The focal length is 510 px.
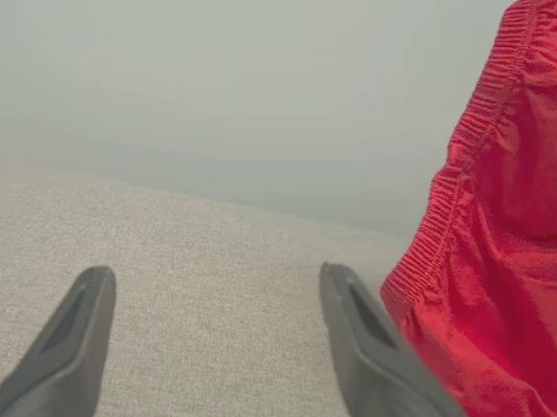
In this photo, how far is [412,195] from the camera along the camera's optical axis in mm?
797

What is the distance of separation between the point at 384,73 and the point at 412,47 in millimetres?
47

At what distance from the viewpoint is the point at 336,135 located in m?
0.750

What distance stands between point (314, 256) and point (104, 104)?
17.09 inches

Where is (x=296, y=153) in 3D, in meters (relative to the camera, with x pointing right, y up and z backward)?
(0.024, 0.078, -0.756)

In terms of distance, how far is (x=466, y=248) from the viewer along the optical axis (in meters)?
0.268

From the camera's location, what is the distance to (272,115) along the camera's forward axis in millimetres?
729

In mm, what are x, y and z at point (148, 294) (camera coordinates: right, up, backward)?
(-81, -54, -313)

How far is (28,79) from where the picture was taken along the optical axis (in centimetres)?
67.9

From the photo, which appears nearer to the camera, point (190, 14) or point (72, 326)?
point (72, 326)

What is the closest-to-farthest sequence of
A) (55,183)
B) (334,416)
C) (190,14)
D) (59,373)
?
(59,373) → (334,416) → (55,183) → (190,14)

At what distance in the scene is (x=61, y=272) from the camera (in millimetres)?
313

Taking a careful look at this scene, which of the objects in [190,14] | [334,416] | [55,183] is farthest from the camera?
[190,14]

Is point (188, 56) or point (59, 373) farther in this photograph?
point (188, 56)

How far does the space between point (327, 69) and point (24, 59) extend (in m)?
0.404

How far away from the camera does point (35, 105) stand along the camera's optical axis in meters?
0.694

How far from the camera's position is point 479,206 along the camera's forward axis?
0.265 metres

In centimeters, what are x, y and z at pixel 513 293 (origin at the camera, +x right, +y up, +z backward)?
(11.3, -4.2, -25.9)

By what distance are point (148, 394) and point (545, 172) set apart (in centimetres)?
21.4

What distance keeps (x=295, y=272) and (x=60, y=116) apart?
0.486m

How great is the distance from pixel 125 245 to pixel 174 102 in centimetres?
39.2

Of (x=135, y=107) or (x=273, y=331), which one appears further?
(x=135, y=107)

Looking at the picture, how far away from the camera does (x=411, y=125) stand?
2.468 feet
